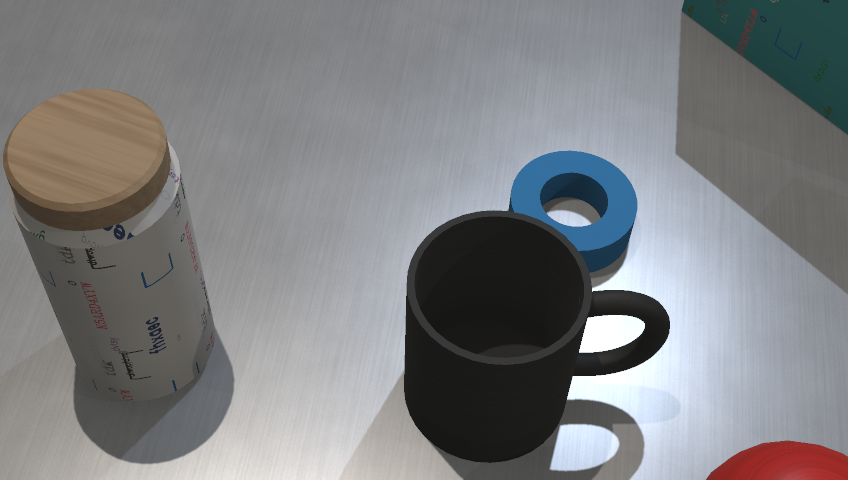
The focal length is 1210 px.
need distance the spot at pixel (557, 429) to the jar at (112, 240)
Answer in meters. 0.207 metres.
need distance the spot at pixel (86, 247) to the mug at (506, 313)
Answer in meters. 0.194 metres.
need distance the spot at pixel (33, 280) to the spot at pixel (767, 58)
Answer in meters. 0.385 metres.
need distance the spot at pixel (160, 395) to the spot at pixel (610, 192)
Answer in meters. 0.225 metres.
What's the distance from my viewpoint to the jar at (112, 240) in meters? 0.422 metres.
